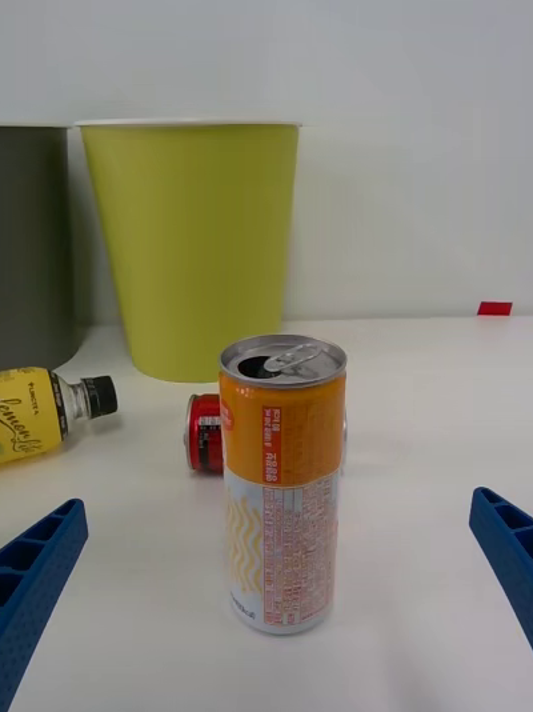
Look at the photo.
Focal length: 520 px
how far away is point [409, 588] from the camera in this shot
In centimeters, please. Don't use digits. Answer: twenty-seven centimetres
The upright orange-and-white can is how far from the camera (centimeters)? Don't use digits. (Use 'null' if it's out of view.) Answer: twenty-one centimetres
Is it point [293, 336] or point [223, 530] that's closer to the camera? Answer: point [293, 336]
